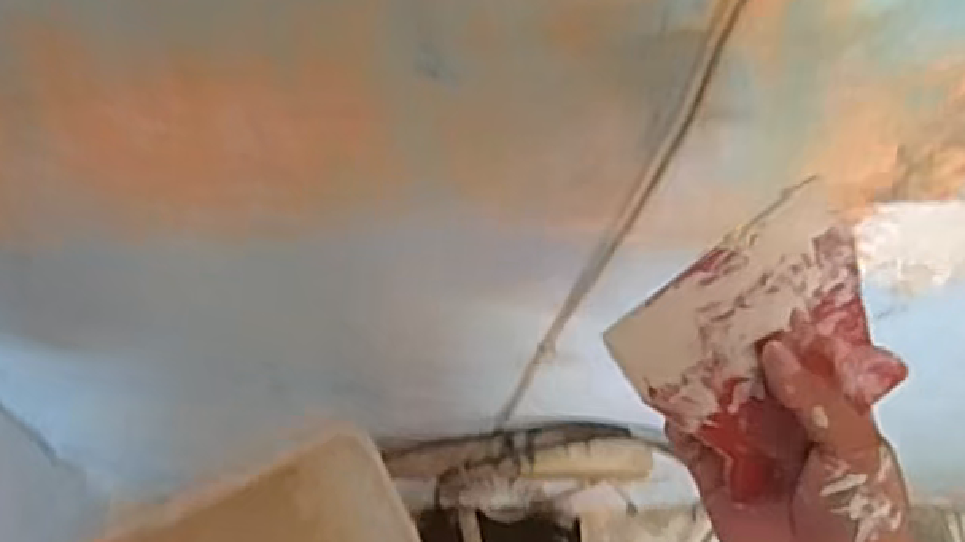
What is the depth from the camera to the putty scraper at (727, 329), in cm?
43.5
